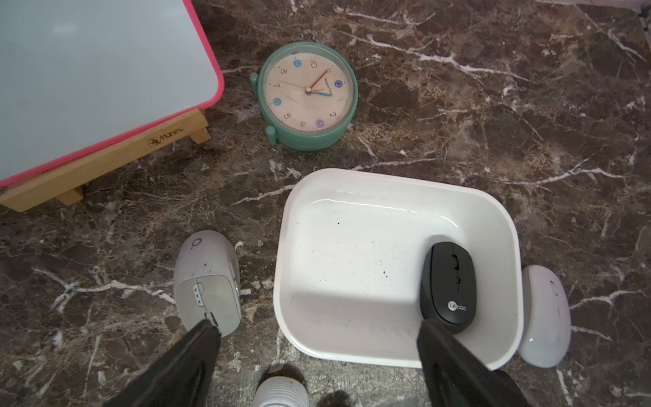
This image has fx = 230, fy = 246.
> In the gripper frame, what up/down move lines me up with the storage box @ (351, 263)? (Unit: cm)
down: 9.9
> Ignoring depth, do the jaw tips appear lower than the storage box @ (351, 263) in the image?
yes
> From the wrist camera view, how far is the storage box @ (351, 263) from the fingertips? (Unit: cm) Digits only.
18.8
